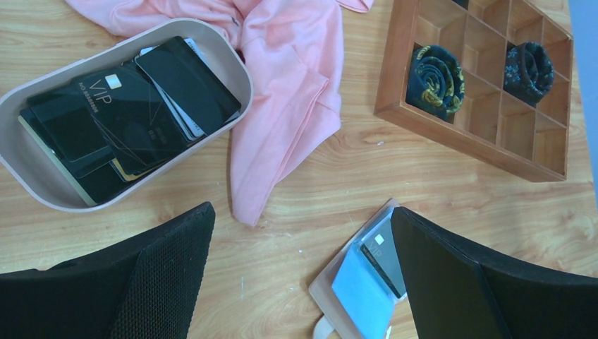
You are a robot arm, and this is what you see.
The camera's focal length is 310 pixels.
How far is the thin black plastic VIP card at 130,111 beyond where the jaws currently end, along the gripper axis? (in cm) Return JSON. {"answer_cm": 11.5}
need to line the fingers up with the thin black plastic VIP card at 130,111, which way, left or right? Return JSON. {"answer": "left"}
